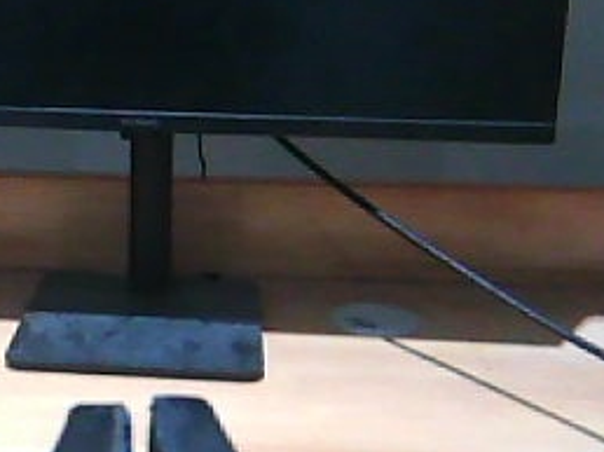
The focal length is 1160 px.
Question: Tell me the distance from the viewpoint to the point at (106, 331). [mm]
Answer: 801

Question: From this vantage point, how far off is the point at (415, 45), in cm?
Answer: 75.9

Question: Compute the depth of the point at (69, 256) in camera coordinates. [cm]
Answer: 92.4

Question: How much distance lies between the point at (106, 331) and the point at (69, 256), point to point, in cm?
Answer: 14.2

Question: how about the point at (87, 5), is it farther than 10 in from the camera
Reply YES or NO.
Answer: YES

